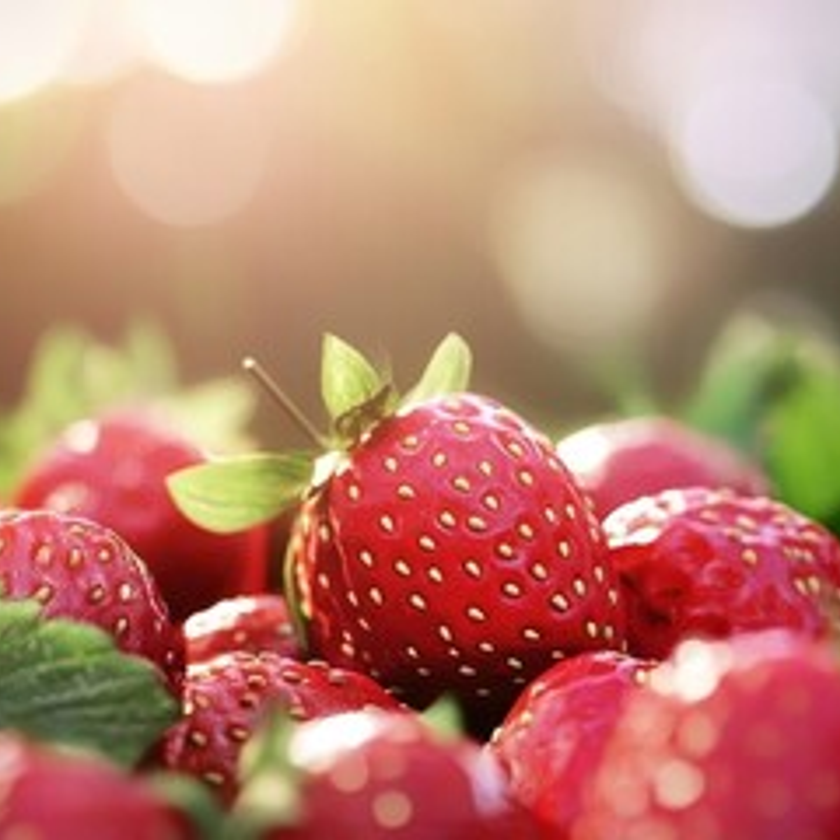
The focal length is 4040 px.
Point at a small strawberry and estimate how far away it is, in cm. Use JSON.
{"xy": [428, 537], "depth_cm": 38.3}
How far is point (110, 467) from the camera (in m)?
0.433
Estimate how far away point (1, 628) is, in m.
0.346
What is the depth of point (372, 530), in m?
0.384
